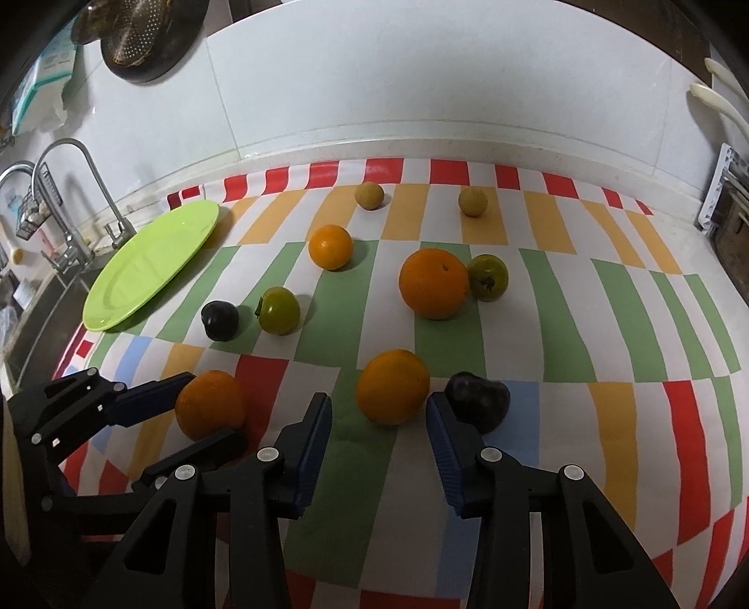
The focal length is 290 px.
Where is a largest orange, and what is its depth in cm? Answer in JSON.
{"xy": [433, 282], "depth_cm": 14.8}
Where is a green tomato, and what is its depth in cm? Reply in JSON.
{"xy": [276, 311], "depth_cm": 16.0}
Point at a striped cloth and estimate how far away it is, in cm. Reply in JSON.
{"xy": [607, 339], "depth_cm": 14.3}
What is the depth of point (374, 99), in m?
0.254
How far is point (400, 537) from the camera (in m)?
0.097
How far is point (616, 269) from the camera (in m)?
0.179
